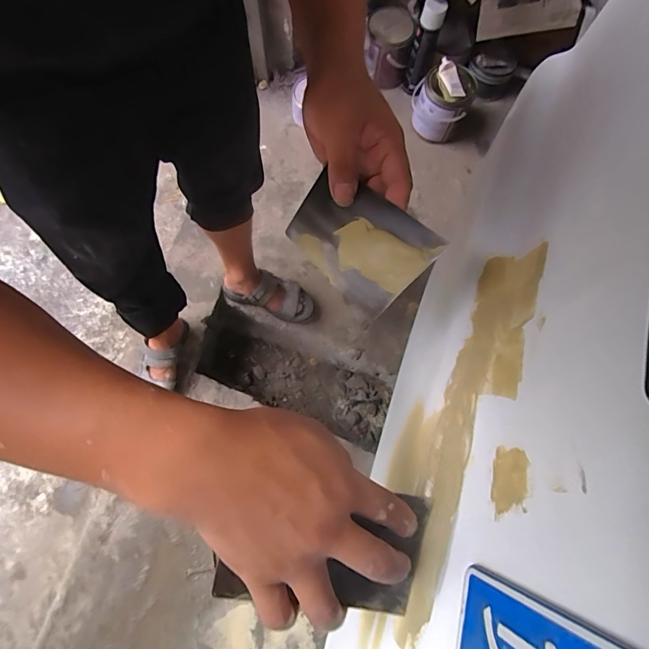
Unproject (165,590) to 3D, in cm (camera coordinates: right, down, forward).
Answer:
(-36.1, 60.3, 90.6)

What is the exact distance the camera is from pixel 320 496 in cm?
21.3

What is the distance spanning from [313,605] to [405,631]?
8.2 centimetres

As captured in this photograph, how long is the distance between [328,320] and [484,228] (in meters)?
0.755

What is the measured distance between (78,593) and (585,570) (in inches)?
42.28

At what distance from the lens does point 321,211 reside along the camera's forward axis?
0.333 m

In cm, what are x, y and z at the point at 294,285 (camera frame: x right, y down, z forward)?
(-8.2, -10.6, 108.9)

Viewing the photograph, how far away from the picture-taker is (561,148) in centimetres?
30.7

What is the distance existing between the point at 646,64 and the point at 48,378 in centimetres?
37.1

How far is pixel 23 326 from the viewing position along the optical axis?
0.214 m

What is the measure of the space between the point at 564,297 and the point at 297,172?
1159 mm

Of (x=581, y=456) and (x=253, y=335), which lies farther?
(x=253, y=335)

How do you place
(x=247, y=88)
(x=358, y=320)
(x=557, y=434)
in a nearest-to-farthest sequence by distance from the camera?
1. (x=557, y=434)
2. (x=247, y=88)
3. (x=358, y=320)

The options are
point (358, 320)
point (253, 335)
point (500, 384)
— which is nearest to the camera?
point (500, 384)

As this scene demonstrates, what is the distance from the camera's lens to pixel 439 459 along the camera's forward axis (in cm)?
29.2

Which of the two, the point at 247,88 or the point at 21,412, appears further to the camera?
the point at 247,88

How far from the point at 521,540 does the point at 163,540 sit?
0.934 metres

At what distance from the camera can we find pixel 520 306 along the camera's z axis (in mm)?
285

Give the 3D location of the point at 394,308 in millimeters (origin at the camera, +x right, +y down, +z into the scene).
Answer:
(197, -45, 1132)

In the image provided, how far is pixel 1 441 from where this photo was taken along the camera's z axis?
0.192 metres

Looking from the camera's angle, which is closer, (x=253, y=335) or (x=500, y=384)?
(x=500, y=384)

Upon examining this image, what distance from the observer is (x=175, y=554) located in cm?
91.9

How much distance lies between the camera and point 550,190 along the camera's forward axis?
0.297 metres
